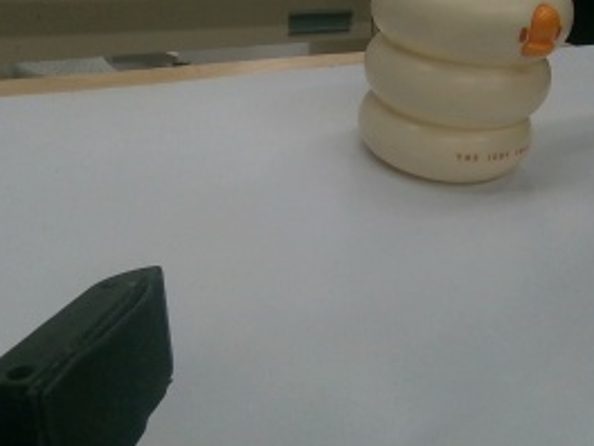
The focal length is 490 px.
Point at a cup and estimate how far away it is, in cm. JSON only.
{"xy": [457, 82], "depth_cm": 23.8}
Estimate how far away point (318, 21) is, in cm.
146.9
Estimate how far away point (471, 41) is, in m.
0.224
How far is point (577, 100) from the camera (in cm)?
40.7
